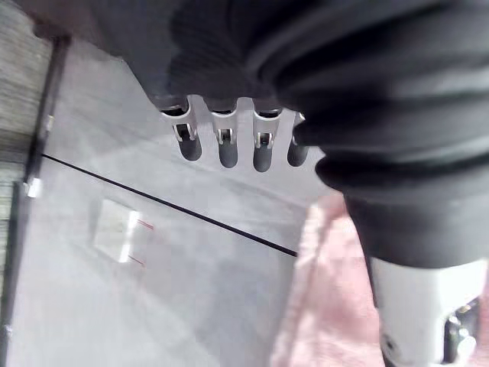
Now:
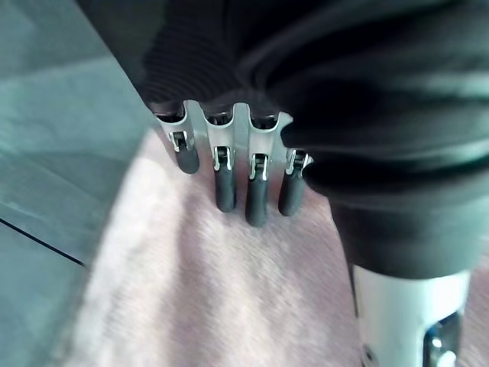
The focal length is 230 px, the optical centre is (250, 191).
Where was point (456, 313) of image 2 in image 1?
on the gripper
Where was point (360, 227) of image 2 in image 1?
on the gripper
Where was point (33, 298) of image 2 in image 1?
[234, 264]
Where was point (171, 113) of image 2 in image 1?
on the gripper
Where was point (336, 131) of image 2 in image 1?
on the gripper
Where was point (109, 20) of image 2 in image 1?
on the gripper
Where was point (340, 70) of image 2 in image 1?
on the gripper
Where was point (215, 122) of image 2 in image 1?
on the gripper
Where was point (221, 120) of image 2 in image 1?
on the gripper
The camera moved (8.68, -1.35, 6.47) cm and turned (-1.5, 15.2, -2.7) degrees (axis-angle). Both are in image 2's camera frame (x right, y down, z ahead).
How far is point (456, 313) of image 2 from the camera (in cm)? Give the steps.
In image 1: it moves with the camera, so can't triangulate
Depth ~ 6.7 cm
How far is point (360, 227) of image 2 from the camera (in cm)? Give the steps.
In image 1: it moves with the camera, so can't triangulate
Depth ~ 5.9 cm
